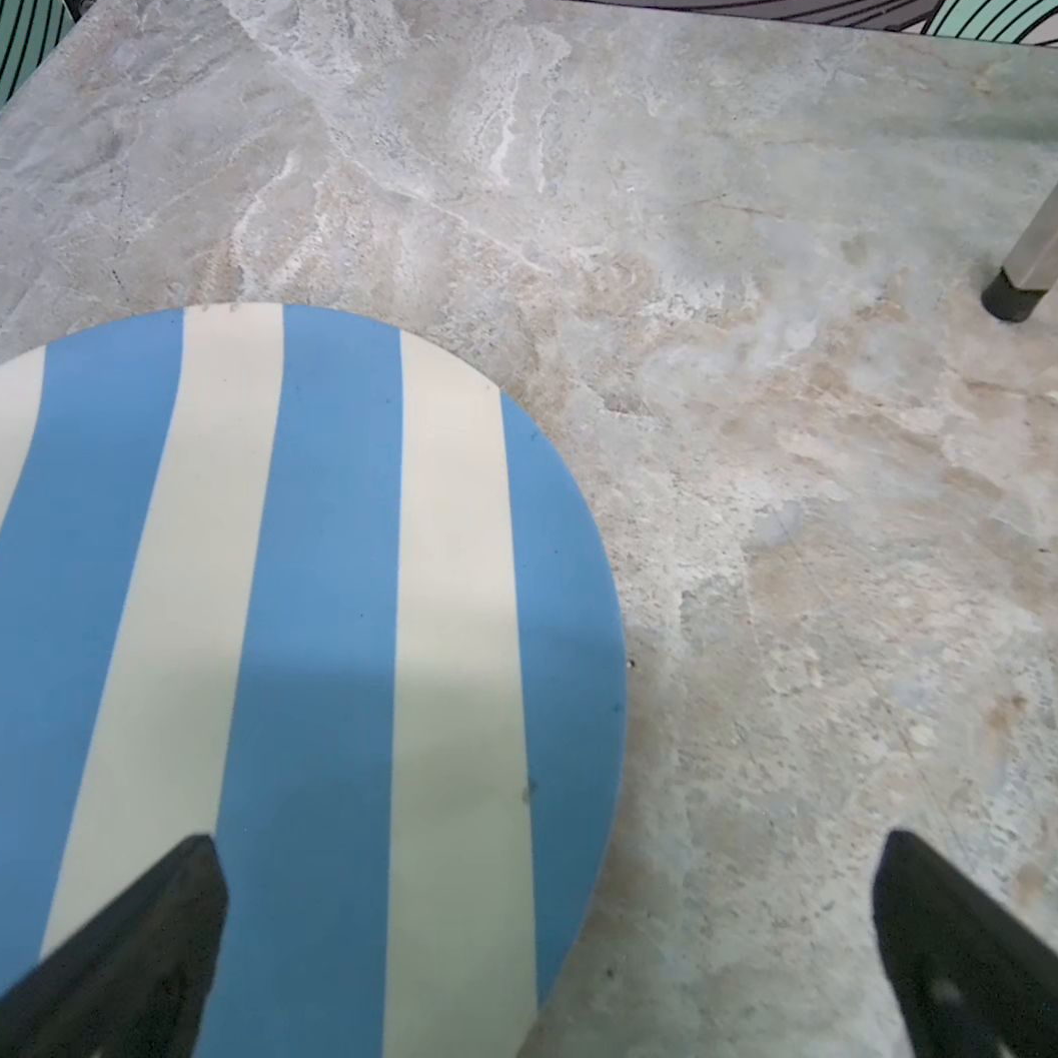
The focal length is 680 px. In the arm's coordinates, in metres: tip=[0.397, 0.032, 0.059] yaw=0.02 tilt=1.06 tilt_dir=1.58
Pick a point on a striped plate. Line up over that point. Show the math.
Striped plate: at (212, 580)
Where the gripper would land: (539, 893)
Offset right in the image ≈ -0.081 m
Offset up in the image ≈ 0.064 m
Image right, in the arm's axes = (cos(yaw), sin(yaw)) = (cos(0.02), sin(0.02)) = (1.000, 0.020)
Image up, in the arm's axes = (-sin(yaw), cos(yaw)) = (-0.020, 1.000)
Move = offset right × image right + offset up × image up = -0.081 × (1.000, 0.020) + 0.064 × (-0.020, 1.000) = (-0.082, 0.062) m
Target = tip + move = (0.397, 0.032) + (-0.082, 0.062) = (0.315, 0.094) m
Length of the move = √((-0.082)² + 0.062²) = 0.103 m
Lined up to begin with (within 0.02 m)? 0.103 ≥ 0.02, so no
